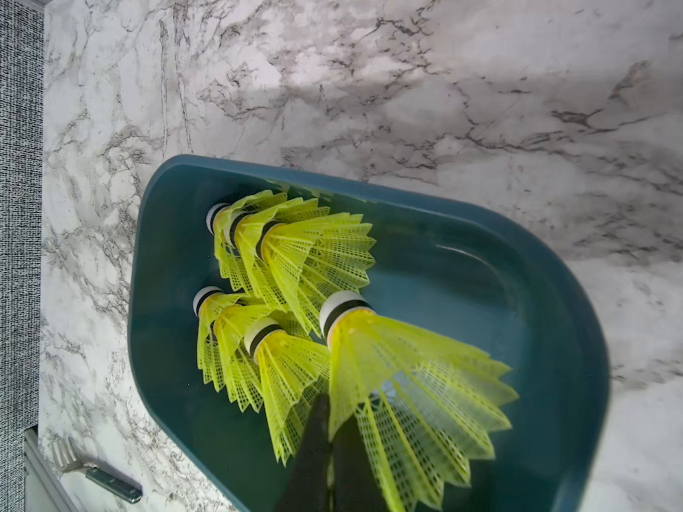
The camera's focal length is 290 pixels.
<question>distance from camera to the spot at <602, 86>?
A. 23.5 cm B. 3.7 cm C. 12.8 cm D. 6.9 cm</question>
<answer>C. 12.8 cm</answer>
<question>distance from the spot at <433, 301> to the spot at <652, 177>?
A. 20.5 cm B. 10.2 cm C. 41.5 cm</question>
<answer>B. 10.2 cm</answer>
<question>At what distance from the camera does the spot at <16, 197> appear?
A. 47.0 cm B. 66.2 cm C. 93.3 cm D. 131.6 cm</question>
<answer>A. 47.0 cm</answer>
